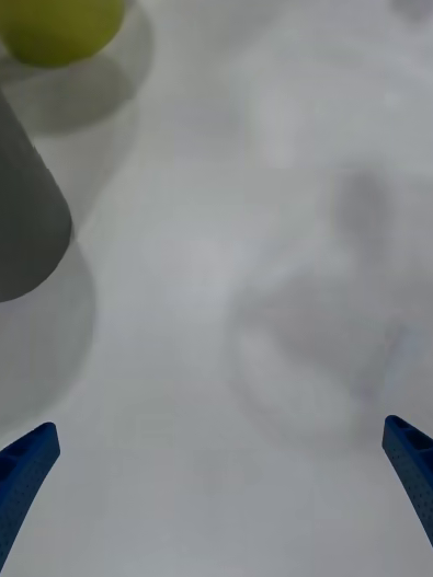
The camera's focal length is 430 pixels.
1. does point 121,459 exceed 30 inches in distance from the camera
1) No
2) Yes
1)
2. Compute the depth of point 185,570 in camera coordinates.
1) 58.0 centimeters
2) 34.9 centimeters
2)
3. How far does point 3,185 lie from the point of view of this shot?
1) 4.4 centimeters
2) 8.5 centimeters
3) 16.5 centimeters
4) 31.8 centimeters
4)
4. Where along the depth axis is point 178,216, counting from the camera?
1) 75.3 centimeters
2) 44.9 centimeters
2)
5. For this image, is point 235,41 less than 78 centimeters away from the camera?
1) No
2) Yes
2)
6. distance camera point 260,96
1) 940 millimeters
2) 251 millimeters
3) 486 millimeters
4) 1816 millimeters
3)
